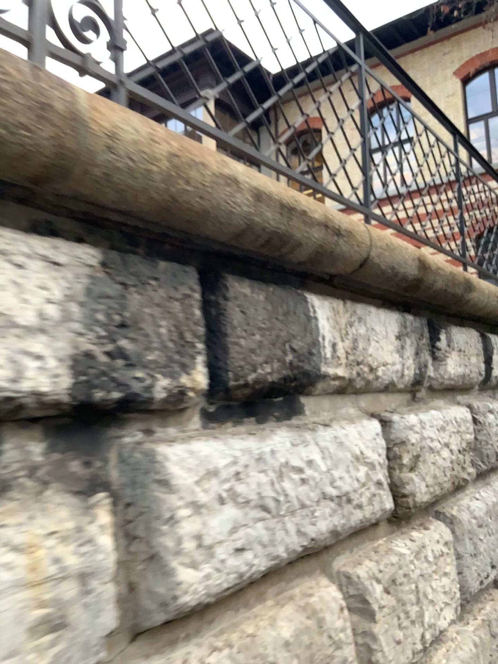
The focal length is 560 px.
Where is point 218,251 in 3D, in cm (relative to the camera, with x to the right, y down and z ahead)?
(-8, -20, 149)

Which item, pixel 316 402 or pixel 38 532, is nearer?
pixel 38 532

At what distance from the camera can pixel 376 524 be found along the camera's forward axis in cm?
196

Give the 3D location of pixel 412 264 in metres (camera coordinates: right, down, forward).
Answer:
(0.64, -0.23, 2.15)

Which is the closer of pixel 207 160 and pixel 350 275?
pixel 207 160

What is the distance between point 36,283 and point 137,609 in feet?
2.07

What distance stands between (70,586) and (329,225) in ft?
3.71

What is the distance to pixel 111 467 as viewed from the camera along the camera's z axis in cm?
108

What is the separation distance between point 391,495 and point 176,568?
45.4 inches

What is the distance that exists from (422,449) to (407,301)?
2.13ft

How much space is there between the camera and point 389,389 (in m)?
2.23

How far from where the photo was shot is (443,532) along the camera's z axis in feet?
7.19

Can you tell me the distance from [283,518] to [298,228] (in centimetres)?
75

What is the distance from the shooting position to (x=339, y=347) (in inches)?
73.3

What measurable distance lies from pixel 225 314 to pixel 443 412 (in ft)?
4.77

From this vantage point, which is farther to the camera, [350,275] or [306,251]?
[350,275]

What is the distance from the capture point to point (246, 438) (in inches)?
54.6

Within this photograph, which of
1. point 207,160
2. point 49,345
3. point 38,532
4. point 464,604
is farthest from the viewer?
point 464,604

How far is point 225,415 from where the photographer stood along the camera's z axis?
143cm

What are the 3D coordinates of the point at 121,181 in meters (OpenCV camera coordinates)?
(-0.23, -0.27, 1.04)

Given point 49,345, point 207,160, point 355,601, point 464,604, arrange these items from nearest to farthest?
point 49,345 → point 207,160 → point 355,601 → point 464,604

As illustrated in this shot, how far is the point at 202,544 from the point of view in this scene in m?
1.15

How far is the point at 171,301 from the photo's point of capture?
1245 millimetres
